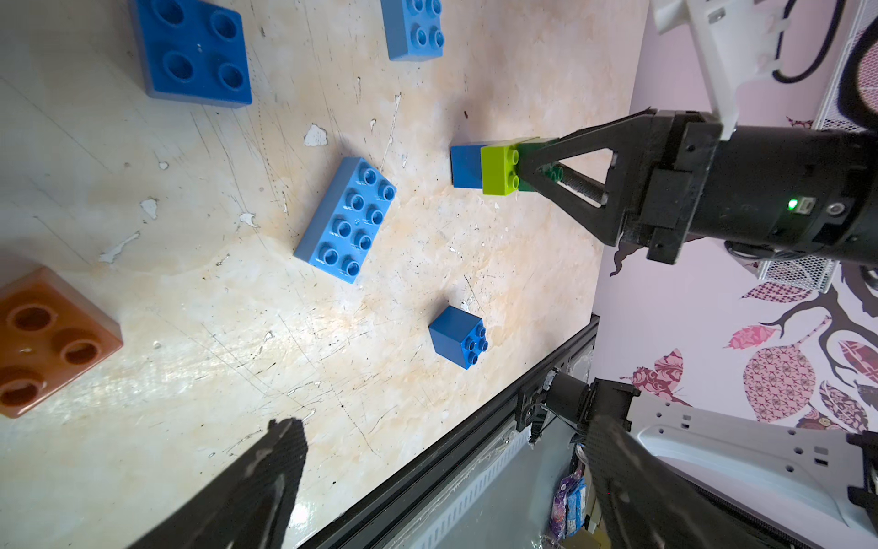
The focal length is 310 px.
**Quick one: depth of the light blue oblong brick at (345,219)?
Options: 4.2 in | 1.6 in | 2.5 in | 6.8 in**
6.8 in

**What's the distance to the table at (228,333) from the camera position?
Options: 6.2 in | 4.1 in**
6.2 in

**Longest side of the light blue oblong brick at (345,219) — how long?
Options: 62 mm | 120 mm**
62 mm

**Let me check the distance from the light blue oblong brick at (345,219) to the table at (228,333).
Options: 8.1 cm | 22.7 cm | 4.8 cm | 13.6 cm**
8.1 cm

